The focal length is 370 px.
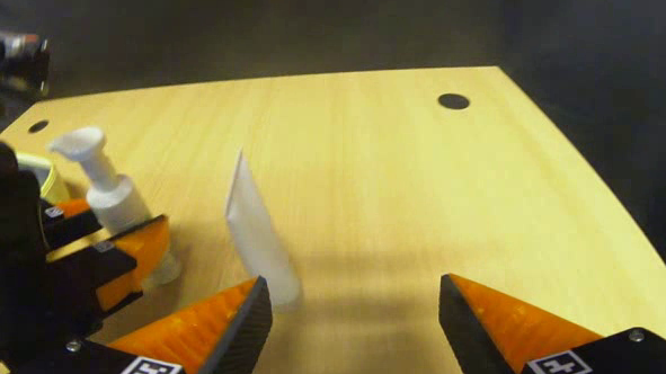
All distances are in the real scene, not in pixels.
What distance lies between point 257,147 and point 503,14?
503 mm

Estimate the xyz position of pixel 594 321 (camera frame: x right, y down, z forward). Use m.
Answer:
(0.236, 0.158, 0.250)

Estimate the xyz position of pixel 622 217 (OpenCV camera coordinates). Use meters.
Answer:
(0.339, 0.061, 0.327)

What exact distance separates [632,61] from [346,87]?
0.540m

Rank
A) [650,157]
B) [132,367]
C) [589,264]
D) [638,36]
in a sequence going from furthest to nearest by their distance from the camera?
[650,157] > [638,36] > [589,264] > [132,367]

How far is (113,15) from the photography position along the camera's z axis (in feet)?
1.631

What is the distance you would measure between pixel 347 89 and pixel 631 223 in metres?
0.491

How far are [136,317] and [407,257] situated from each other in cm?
27.0

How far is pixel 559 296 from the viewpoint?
0.921ft

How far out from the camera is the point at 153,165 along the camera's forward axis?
47.0cm

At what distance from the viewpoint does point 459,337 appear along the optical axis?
0.125m

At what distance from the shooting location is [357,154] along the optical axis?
18.26 inches

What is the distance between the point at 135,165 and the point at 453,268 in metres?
0.443

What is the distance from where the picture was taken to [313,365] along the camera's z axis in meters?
0.263

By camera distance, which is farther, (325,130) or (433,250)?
(325,130)

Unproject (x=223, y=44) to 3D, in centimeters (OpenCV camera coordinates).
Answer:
(-19.9, -28.1, 57.5)

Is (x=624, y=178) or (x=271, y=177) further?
(x=624, y=178)

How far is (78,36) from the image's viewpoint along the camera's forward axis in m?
0.522

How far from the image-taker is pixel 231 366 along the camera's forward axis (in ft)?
0.342

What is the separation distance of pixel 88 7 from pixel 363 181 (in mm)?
606

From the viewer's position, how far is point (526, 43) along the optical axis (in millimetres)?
581

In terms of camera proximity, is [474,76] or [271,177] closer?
[271,177]

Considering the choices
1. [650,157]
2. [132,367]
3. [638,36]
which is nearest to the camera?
[132,367]
